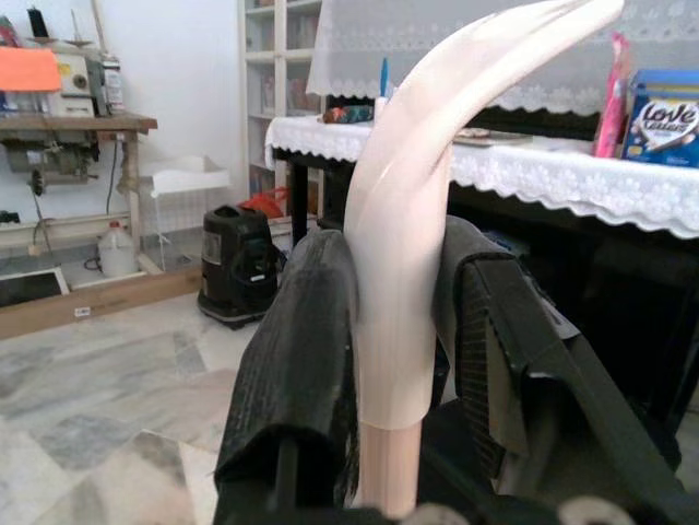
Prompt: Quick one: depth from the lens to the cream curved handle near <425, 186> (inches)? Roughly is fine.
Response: 3 inches

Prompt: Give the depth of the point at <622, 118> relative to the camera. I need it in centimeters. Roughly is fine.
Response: 95 centimeters

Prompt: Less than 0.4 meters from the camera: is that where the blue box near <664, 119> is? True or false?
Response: false

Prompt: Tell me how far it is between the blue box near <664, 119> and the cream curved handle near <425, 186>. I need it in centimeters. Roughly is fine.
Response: 108 centimeters

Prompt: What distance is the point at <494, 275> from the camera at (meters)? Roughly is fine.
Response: 0.07 meters

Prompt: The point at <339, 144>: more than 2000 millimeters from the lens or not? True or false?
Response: false

